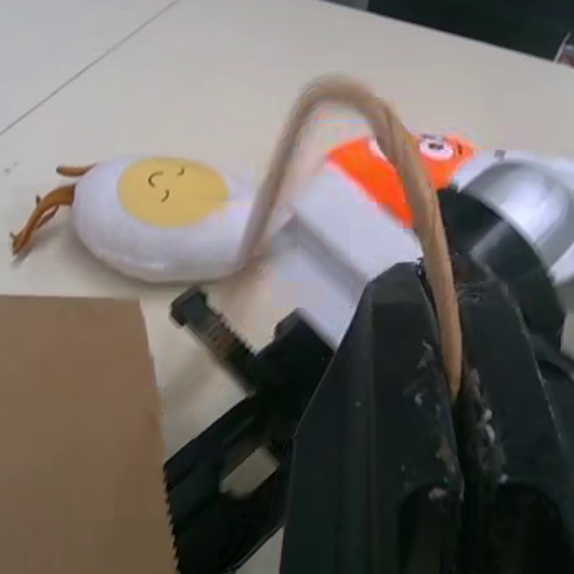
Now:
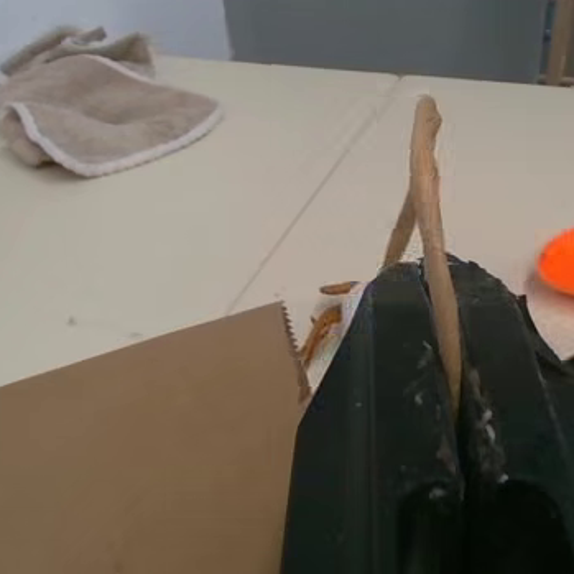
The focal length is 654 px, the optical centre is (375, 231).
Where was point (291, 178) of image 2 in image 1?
[56, 52]
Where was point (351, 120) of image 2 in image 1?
[144, 6]
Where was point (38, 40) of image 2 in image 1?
out of view
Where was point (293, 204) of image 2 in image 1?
[52, 80]
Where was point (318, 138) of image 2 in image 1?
[100, 17]
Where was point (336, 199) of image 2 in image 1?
[106, 82]
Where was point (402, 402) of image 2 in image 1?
on the gripper
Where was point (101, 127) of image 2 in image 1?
out of view
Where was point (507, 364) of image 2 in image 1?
on the gripper
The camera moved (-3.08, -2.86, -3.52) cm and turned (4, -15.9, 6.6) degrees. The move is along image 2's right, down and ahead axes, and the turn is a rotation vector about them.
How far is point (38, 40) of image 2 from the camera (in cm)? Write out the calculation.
In image 1: out of view, so can't triangulate
Estimated depth ≈ 68.1 cm
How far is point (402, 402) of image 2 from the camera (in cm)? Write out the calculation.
In image 1: it moves with the camera, so can't triangulate
Estimated depth ≈ 6.1 cm
